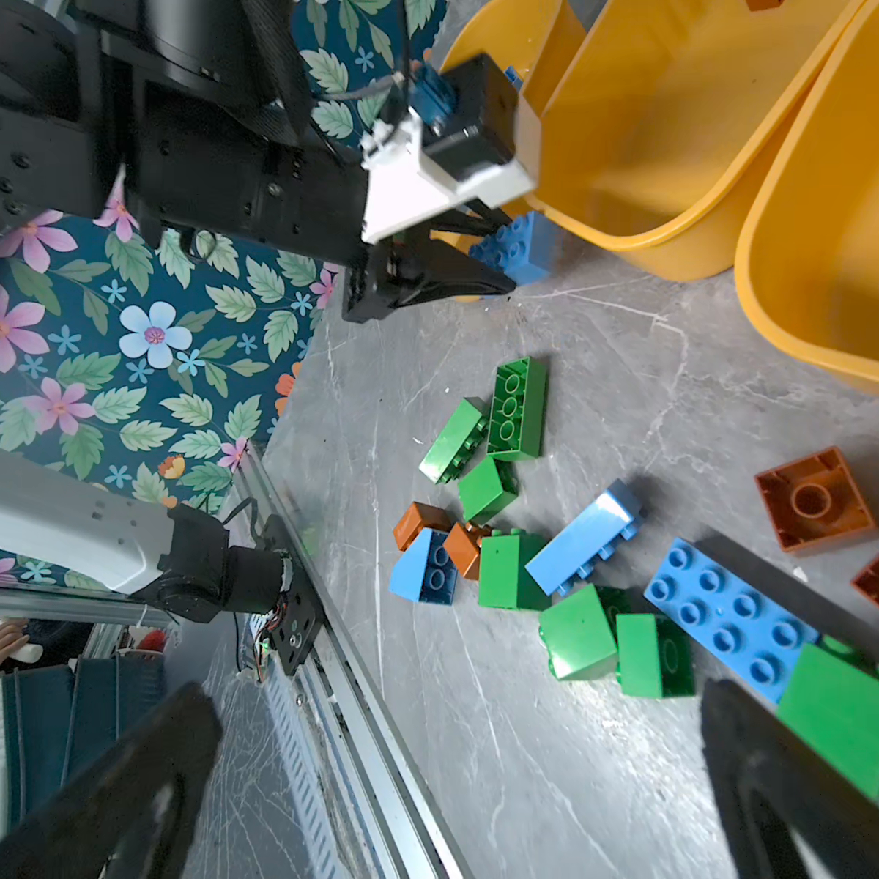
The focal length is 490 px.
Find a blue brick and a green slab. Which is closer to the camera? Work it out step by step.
Blue brick: pixel (730, 617), depth ≈ 20.6 cm
Green slab: pixel (452, 450), depth ≈ 37.0 cm
Comparison: 20.6 < 37.0
Closer: blue brick
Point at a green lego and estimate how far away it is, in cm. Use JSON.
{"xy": [847, 706], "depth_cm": 16.3}
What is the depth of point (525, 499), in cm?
33.3
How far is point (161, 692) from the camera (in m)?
0.724
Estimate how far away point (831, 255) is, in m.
0.221
